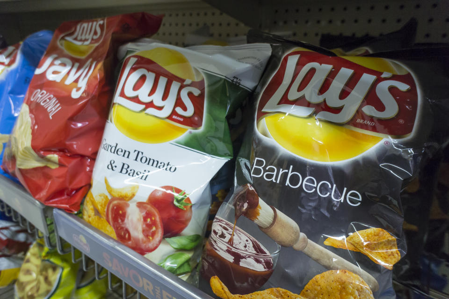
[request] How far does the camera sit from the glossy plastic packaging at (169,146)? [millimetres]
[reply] Around 399 millimetres.
